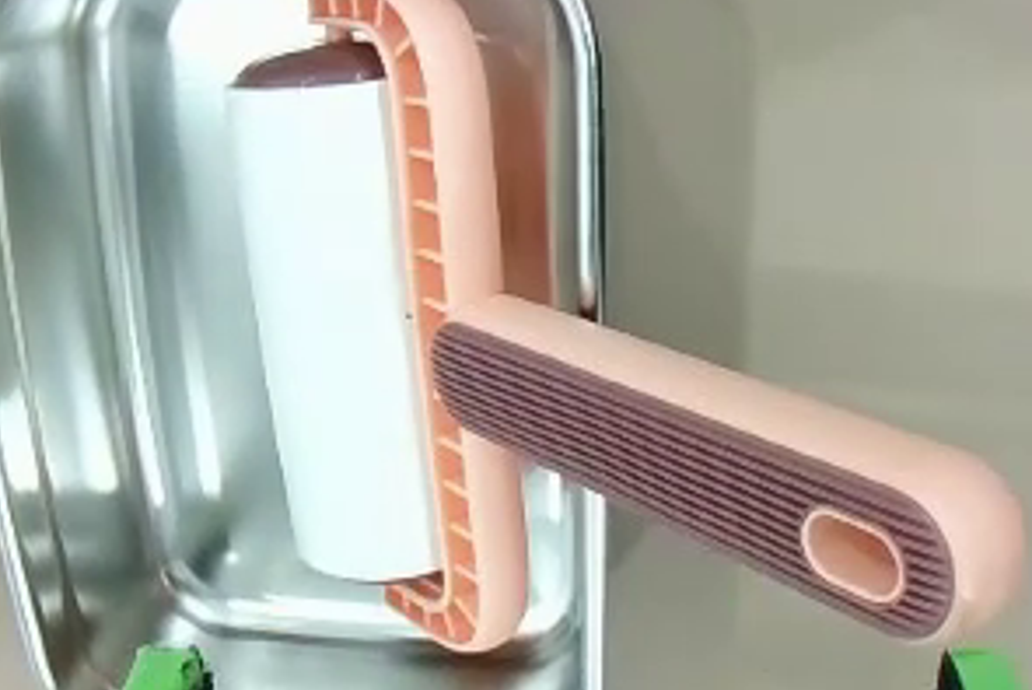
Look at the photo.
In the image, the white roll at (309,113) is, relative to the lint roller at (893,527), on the left.
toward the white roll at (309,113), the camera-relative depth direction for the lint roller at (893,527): farther
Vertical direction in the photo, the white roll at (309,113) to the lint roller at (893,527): down.
